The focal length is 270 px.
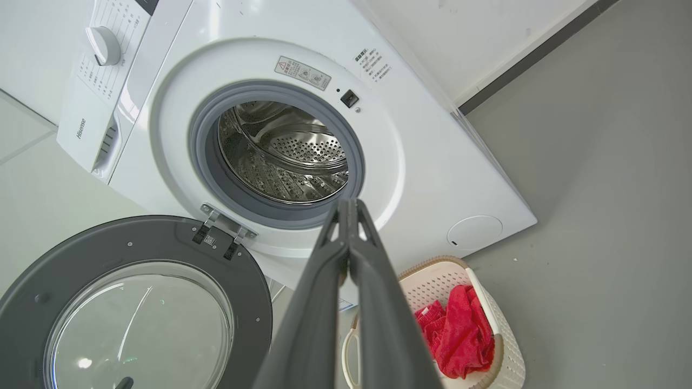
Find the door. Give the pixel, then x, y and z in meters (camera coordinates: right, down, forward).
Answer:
(98, 254), at (-0.447, 0.112, 0.467)

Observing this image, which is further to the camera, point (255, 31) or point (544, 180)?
point (544, 180)

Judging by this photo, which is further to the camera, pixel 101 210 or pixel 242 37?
pixel 101 210

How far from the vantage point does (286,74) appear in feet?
1.351

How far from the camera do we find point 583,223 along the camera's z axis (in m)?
0.514

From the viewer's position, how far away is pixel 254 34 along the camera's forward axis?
0.362m

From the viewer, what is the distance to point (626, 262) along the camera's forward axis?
0.426 metres

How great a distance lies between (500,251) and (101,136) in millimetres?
866

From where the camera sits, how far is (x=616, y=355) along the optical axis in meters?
0.372

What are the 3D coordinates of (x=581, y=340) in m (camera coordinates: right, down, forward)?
(0.392, 0.243, 0.414)

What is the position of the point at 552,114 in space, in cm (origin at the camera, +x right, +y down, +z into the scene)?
(58.1, -21.8, 71.9)

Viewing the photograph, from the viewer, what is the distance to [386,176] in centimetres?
51.8

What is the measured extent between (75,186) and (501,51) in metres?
1.680

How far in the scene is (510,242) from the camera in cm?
60.4

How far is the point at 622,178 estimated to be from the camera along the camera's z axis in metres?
0.502

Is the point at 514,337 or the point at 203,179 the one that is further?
the point at 203,179

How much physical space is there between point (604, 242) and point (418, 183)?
358mm

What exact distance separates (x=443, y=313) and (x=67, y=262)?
2.353 feet
